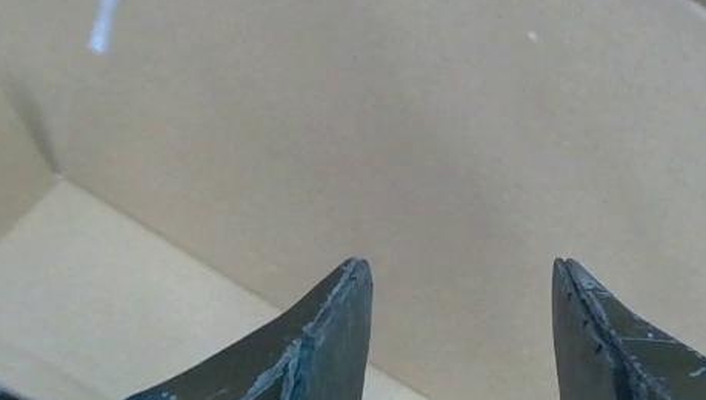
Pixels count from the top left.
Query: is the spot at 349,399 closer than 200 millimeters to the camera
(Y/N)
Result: Y
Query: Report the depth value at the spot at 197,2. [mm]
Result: The depth is 213 millimeters.
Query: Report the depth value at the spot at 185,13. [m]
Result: Somewhere near 0.218 meters.
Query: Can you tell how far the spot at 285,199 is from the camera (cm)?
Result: That's 24.4 centimeters.
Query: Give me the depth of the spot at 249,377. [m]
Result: Roughly 0.085 meters from the viewpoint.
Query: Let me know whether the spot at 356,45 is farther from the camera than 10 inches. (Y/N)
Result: N
